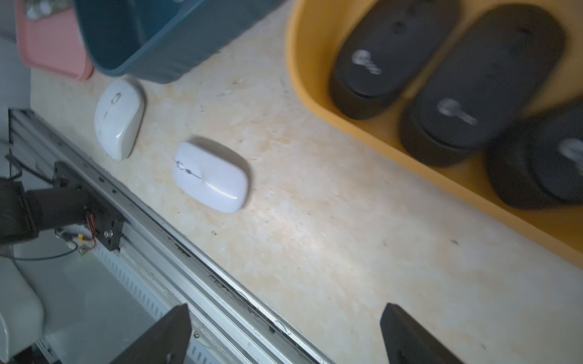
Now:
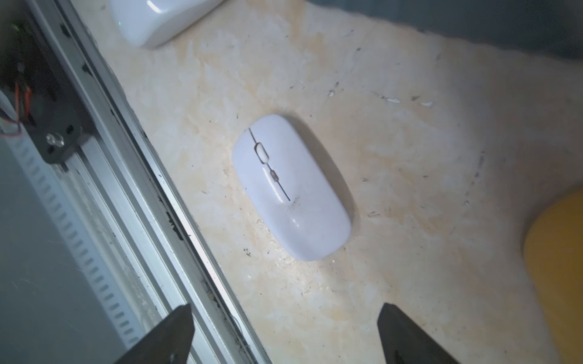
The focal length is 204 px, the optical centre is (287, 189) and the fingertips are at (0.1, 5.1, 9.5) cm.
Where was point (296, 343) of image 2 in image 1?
[270, 278]
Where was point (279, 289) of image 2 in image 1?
[241, 244]
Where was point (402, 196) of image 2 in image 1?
[261, 134]
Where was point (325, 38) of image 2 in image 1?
[186, 90]
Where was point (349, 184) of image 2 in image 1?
[235, 149]
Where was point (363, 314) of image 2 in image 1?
[291, 225]
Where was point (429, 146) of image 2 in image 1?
[256, 98]
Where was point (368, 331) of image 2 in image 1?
[301, 235]
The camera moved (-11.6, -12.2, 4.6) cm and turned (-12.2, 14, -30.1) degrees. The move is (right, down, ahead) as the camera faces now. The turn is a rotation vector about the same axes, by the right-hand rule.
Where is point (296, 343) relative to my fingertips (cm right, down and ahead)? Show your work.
In image 1: (270, 278)
Lens distortion: small
With the camera's turn undone = (270, 278) rotated by (12.2, -14, 30.1) degrees = (190, 203)
Shift in y = 203 − 343 = -140 px
Pixels from centre = 203 − 189 = 14 px
Depth = (focal length × move down − pixels from centre × move ahead) / shift = (204 × (-12.2) − 14 × 4.6) / (-140) = (-2488.8 − 64.4) / (-140) = -2553.2 / (-140) = 18.2 cm
Right of the camera ≈ 0.8 cm
Down from the camera ≈ 12.8 cm
Offset = (right, down, depth) − fingertips = (0.8, 12.8, 18.2) − (0.1, 5.1, 9.5) = (0.7, 7.7, 8.7) cm
Would closing now pinch that exact spot? no
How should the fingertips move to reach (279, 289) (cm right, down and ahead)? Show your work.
In image 1: (241, 244)
Lens distortion: small
With the camera's turn undone = (241, 244) rotated by (12.2, -14, 30.1) degrees = (176, 158)
Shift in y = 158 − 289 = -131 px
Pixels from centre = 158 − 189 = -31 px
Depth = (focal length × move down − pixels from centre × move ahead) / shift = (204 × (-12.2) − (-31) × 4.6) / (-131) = (-2488.8 − (-142.6)) / (-131) = -2346.2 / (-131) = 17.9 cm
Right of the camera ≈ -0.7 cm
Down from the camera ≈ 8.2 cm
Offset = (right, down, depth) − fingertips = (-0.7, 8.2, 17.9) − (0.1, 5.1, 9.5) = (-0.8, 3.1, 8.4) cm
Would closing now pinch that exact spot? no
